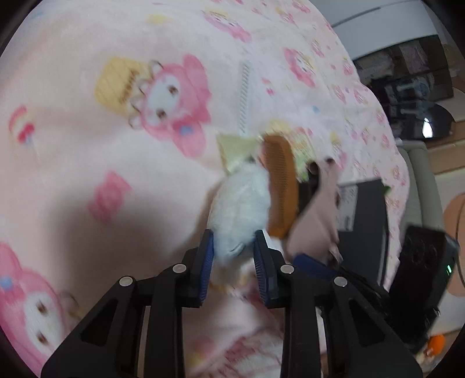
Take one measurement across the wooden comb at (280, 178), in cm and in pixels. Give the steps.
Physical size ≈ 12.3 cm
Edges: (277, 134), (285, 237)
Size in pixels = √((285 - 277)² + (237 - 134)²) = 103 px
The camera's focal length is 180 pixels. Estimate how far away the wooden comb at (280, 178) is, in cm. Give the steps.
Distance from the camera = focal length · physical size / size in pixels = 180 · 12.3 / 103 = 21.5 cm
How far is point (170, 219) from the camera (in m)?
0.117
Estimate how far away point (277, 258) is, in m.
0.092
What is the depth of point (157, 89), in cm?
10.9
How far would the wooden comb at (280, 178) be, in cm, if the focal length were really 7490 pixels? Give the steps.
Distance from the camera = focal length · physical size / size in pixels = 7490 · 12.3 / 103 = 894.4 cm
